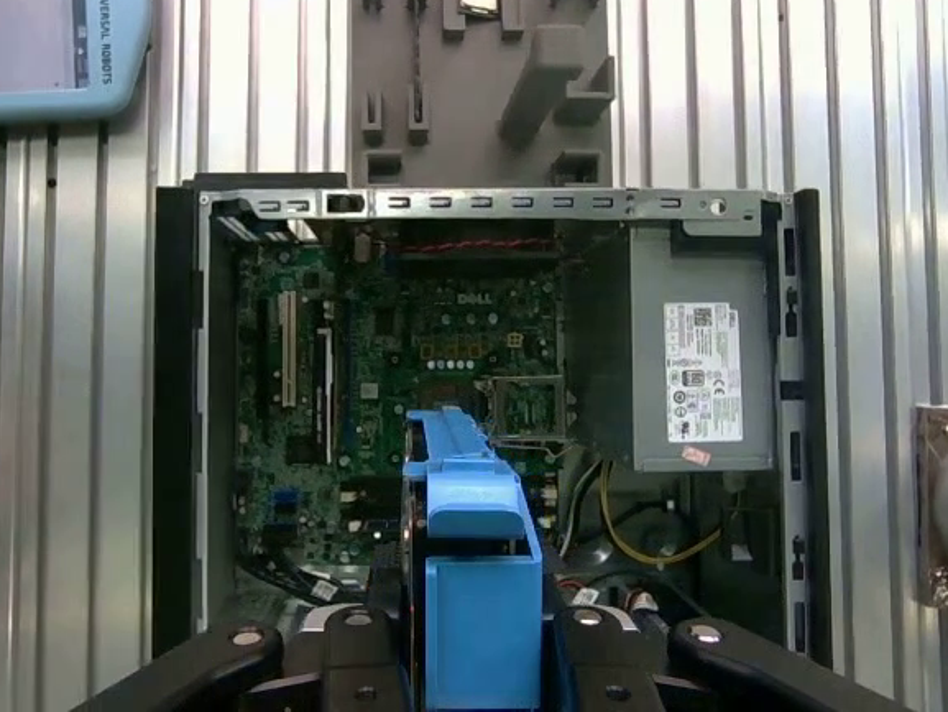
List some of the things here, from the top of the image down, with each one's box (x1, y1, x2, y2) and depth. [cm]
1. gray power supply: [567, 225, 775, 472]; 36.2 cm
2. green motherboard: [235, 237, 567, 566]; 42.9 cm

